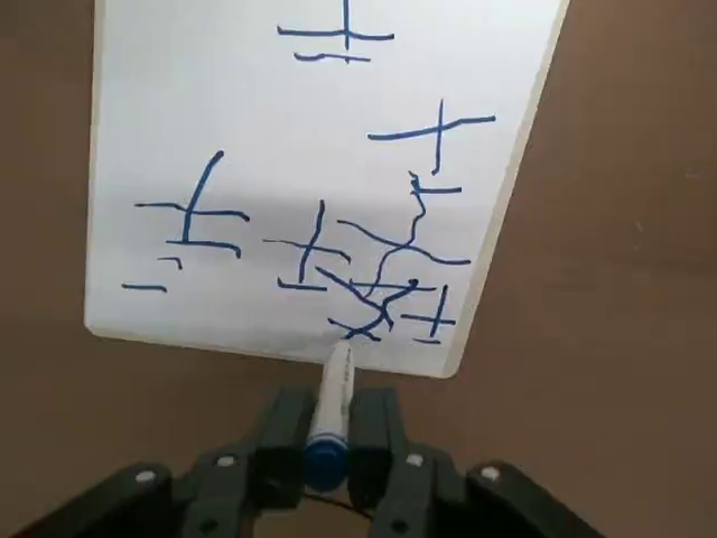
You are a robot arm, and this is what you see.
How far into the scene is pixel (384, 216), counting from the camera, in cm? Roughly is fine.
24 cm.
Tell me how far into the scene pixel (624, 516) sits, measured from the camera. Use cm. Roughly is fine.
35 cm.
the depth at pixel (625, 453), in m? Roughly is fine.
0.33 m.
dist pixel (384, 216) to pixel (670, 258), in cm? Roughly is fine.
19 cm.
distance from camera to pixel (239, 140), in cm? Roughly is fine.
22 cm.
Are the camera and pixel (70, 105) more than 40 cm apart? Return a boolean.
False
